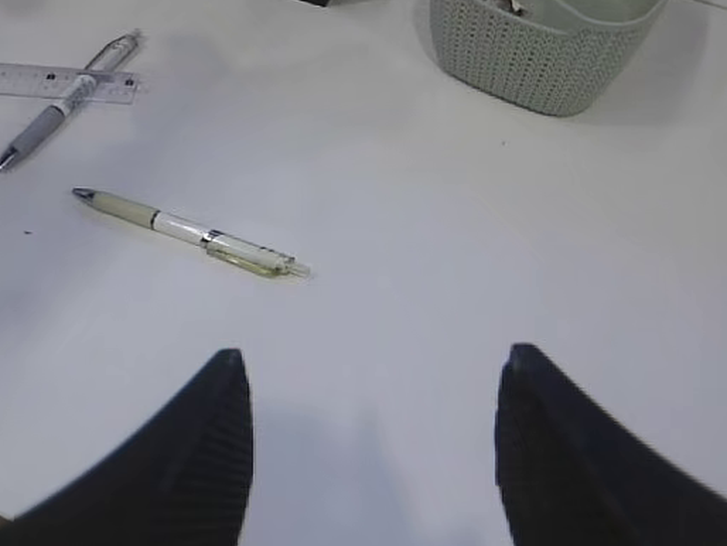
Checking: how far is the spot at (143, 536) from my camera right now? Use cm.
7.1 centimetres.
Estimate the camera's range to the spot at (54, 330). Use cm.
37.2 centimetres.
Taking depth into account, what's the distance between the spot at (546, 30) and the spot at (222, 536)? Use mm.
394 millimetres.
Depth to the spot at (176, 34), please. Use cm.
50.8 centimetres.
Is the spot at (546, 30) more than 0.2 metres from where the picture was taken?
Yes.
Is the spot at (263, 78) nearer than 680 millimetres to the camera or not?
Yes.
